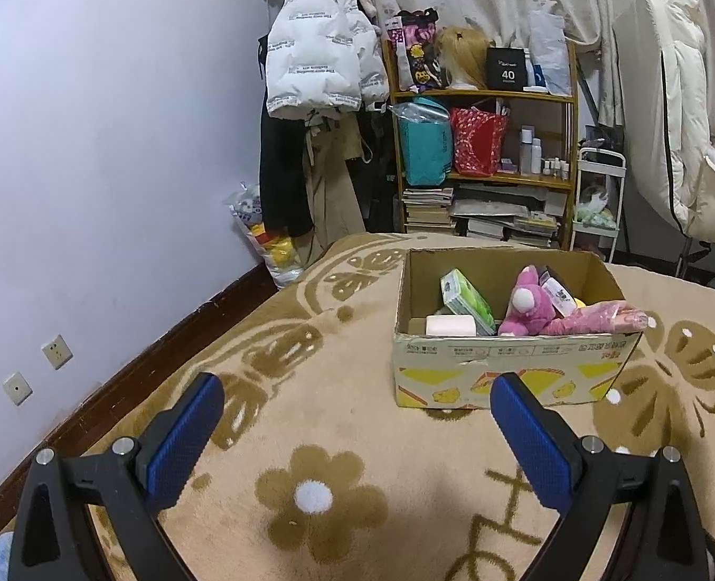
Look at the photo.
the green tissue pack located at <466, 300> depth (from camera) (metres): 0.338
the pink plush toy located at <524, 302> depth (from camera) (metres): 0.259
less depth (the white paper roll located at <450, 326> vs the folded pink cloth located at <595, 321>): folded pink cloth
Distance (the white paper roll located at <450, 326>, the green tissue pack located at <466, 300>) (metres): 0.048
depth at the surface at <561, 85> (metres): 0.797
farther one between the cardboard box located at <459, 376> and the wooden shelf located at <512, 179>: wooden shelf
the surface at <555, 425>-to-surface at <382, 336> depth gap (metres): 0.347
